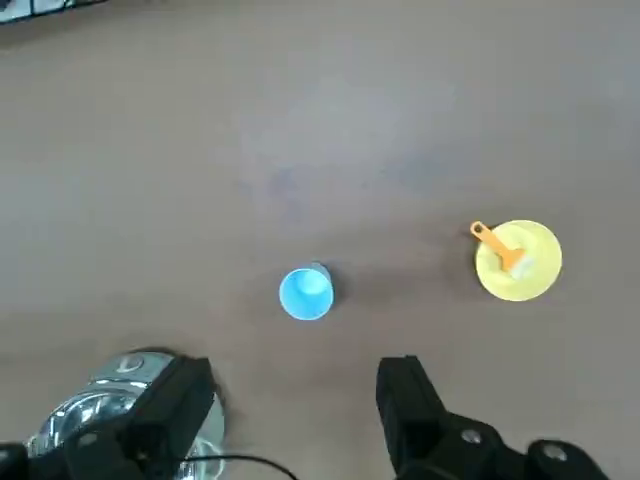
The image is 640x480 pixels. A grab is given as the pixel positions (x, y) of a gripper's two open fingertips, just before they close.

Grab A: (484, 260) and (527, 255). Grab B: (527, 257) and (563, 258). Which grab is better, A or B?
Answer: B

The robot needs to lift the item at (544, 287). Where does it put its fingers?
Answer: [[519, 269], [563, 266]]

